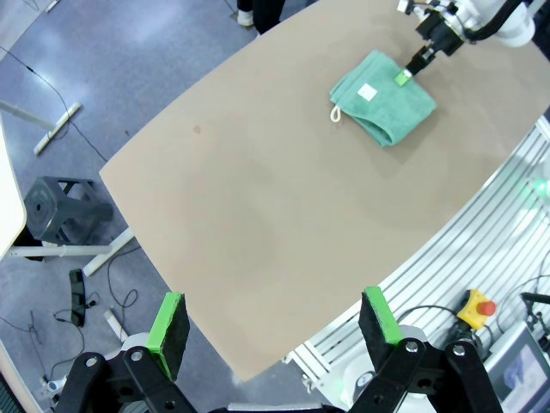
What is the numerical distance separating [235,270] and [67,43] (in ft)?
8.22

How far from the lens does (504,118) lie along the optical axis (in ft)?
1.92

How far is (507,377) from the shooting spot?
0.58 meters

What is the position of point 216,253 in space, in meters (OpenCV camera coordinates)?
(-0.118, 0.085, 0.628)

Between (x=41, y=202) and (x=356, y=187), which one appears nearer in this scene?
(x=356, y=187)

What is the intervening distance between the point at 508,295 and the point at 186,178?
0.89 meters

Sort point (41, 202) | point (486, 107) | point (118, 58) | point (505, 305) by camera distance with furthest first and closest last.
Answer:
point (118, 58) > point (41, 202) > point (505, 305) > point (486, 107)

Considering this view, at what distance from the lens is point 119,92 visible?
5.599 feet

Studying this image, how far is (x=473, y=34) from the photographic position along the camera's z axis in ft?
1.42

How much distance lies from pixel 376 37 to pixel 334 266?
54.0 cm

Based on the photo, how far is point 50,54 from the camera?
1871 millimetres

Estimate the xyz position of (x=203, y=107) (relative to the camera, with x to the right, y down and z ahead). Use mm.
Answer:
(-161, -234, 666)

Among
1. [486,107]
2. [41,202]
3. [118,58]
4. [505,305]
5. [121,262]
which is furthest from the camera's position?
[118,58]

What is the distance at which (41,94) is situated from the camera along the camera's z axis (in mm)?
1823

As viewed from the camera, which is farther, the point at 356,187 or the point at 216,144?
the point at 216,144

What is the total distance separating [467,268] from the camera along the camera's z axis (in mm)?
692

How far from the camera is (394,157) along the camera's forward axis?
607mm

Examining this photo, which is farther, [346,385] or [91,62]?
[91,62]

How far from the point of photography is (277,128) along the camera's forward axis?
25.20 inches

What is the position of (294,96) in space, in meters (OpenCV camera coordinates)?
(0.043, -0.248, 0.644)

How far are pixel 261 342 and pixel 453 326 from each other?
494 millimetres

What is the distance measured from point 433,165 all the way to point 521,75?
16.73 inches

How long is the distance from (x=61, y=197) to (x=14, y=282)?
3.854 ft
